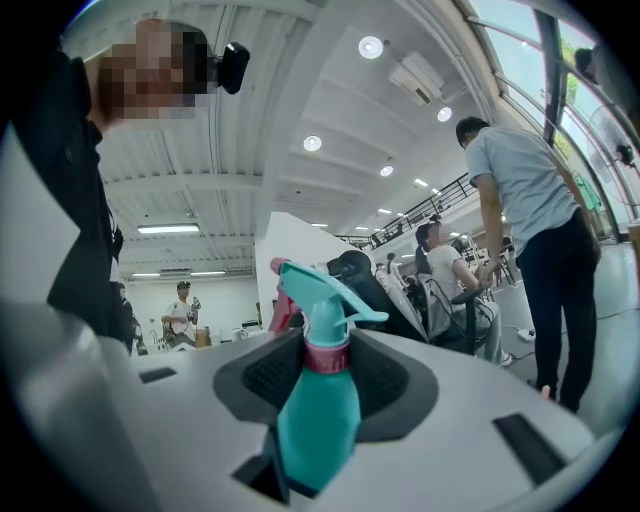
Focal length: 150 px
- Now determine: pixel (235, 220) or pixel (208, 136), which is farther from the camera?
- pixel (235, 220)
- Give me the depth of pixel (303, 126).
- 366 centimeters
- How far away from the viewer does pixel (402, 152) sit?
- 487 centimeters
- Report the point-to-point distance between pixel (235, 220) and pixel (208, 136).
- 184 centimeters
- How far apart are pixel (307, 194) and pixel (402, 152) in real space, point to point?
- 426 centimeters
